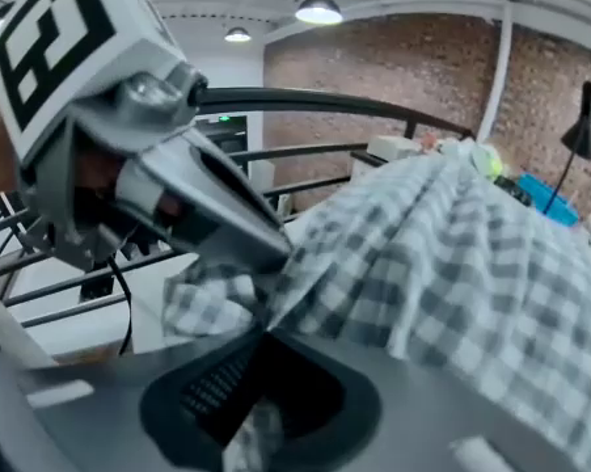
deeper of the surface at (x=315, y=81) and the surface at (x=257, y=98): the surface at (x=315, y=81)
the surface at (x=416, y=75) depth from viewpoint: 2.07 meters
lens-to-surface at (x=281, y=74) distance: 4.34 meters
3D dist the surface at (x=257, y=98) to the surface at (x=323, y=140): 3.92 meters
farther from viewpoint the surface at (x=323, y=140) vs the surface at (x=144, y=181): the surface at (x=323, y=140)
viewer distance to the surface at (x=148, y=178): 0.06 meters
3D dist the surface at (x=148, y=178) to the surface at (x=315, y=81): 4.80 meters
